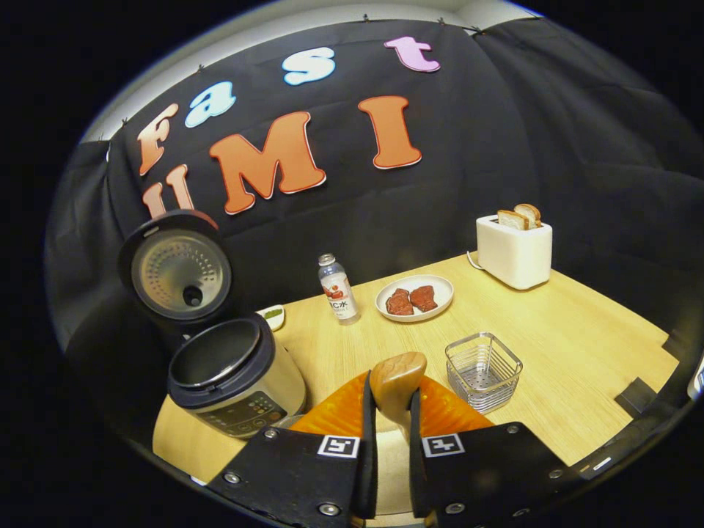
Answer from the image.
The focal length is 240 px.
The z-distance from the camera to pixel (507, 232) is 43 centimeters.
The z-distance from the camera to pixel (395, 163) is 67 centimeters.
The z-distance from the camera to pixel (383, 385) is 10 centimeters.
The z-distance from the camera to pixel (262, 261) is 79 centimeters.
